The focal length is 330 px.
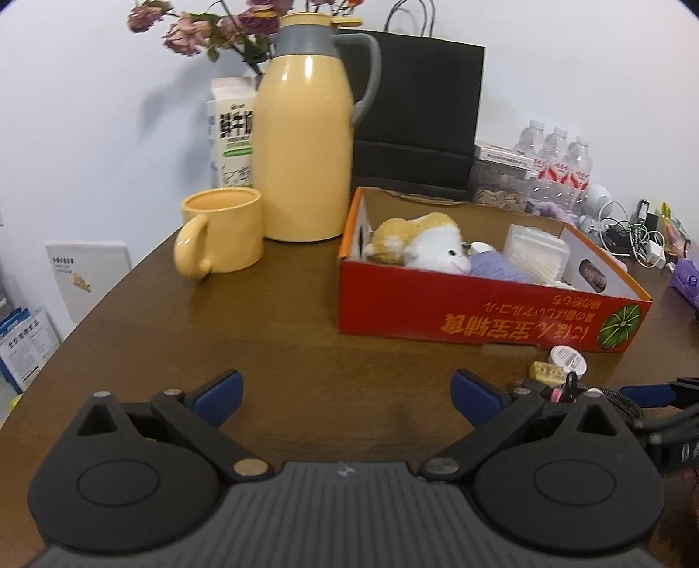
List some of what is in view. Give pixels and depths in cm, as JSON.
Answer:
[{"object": "purple cloth", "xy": [494, 267], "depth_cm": 28.8}, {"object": "yellow thermos jug", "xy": [306, 131], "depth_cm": 35.9}, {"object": "plush toy", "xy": [433, 247], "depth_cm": 29.7}, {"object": "red cardboard box", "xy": [481, 310], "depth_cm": 24.9}]

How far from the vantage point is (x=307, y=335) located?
0.27m

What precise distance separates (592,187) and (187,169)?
927 millimetres

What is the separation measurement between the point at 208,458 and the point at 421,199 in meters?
0.42

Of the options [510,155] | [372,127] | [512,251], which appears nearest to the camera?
[512,251]

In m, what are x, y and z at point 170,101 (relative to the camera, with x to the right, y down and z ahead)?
(-0.395, -0.425, 0.559)

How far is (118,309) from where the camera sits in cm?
28.2

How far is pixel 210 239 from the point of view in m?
0.33

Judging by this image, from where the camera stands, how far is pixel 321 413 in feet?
0.68

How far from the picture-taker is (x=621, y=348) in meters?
0.26

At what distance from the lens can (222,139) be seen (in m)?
0.44

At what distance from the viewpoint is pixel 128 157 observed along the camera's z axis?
62.4cm

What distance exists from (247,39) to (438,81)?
0.33m

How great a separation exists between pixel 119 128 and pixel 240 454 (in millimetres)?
869

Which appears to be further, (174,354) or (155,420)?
(174,354)

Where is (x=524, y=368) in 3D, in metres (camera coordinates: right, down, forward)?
(0.154, 0.067, 0.249)

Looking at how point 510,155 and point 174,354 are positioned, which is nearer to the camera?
point 174,354

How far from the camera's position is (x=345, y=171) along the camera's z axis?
41.7 cm
